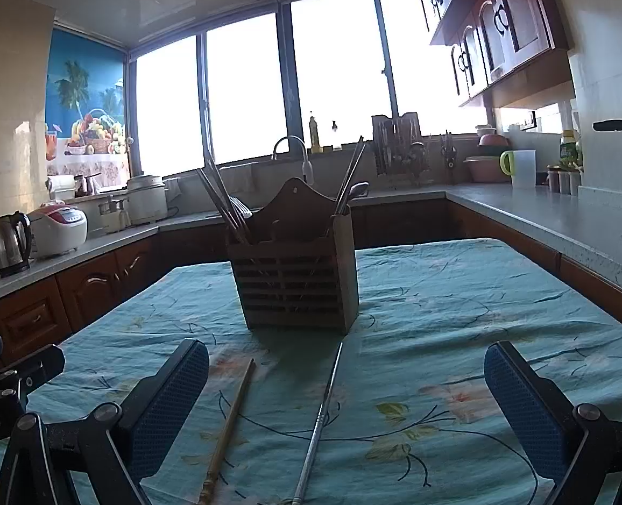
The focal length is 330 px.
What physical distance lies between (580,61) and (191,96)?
7.798ft

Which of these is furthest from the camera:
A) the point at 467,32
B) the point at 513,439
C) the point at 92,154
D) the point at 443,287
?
the point at 92,154

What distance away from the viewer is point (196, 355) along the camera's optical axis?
96 mm

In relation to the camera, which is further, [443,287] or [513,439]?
[443,287]

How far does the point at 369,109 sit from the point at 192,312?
1.873 meters

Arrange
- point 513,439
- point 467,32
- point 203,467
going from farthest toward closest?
point 467,32, point 203,467, point 513,439

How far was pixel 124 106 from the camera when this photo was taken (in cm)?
218.1

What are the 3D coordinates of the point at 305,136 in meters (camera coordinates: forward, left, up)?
(2.085, 0.043, 0.760)

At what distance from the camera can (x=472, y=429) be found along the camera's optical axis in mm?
192

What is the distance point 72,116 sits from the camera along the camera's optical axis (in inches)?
64.11

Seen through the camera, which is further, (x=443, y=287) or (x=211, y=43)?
(x=211, y=43)

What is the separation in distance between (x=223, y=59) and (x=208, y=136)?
1.940ft

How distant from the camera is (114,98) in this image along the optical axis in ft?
6.718

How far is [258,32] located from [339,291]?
2.334 metres

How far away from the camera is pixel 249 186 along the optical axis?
203.8 cm

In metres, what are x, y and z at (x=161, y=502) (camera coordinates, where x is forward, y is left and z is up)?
(0.161, 0.107, -0.169)

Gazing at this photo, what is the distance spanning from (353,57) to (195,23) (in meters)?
1.289

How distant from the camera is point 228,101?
2.149 meters

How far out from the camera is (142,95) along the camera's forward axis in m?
2.230

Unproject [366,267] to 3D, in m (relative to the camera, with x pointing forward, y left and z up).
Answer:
(0.619, -0.103, -0.028)

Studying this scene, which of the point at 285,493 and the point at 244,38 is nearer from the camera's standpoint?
the point at 285,493

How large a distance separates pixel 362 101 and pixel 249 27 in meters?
1.037

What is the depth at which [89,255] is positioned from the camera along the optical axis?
1.138m
